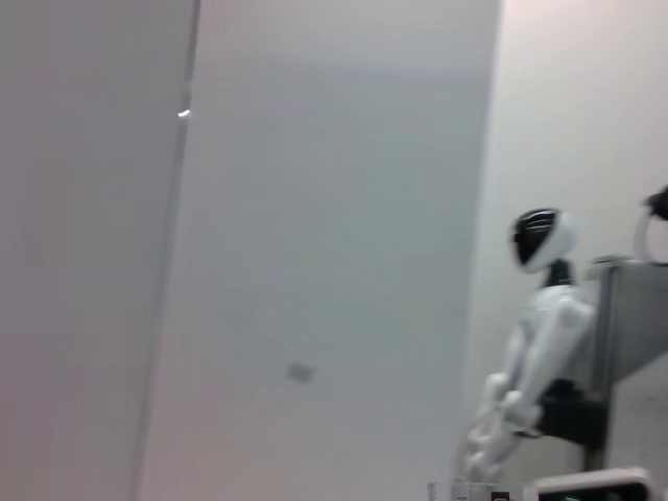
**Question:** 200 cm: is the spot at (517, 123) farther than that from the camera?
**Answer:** Yes

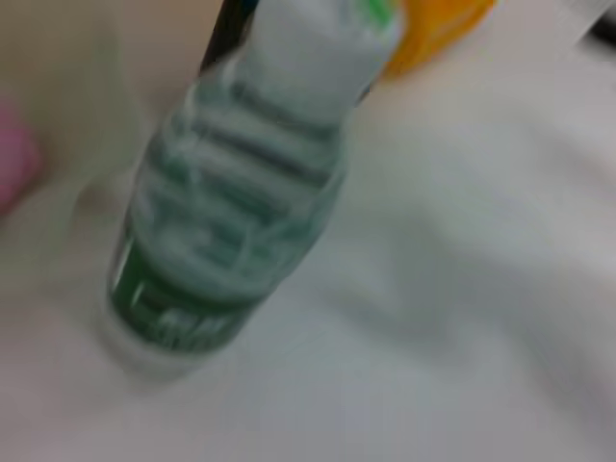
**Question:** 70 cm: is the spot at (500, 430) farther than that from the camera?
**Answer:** No

